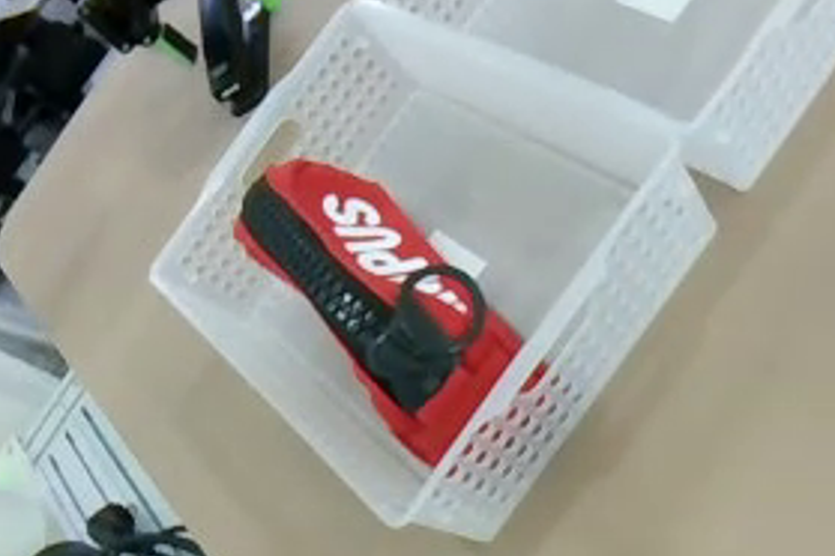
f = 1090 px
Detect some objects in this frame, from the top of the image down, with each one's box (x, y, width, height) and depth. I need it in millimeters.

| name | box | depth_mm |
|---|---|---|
| white plastic basket | [153, 3, 562, 538] | 571 |
| red and black pouch | [236, 158, 285, 305] | 477 |

